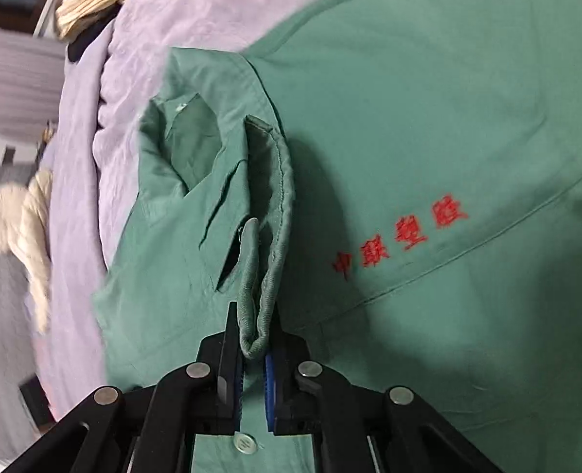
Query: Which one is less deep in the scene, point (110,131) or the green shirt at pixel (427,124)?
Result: green shirt at pixel (427,124)
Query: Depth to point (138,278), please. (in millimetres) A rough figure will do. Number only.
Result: 264
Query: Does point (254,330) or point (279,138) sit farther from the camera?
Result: point (279,138)
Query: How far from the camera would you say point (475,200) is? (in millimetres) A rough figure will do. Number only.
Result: 104
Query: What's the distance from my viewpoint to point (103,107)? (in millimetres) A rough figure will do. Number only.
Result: 457
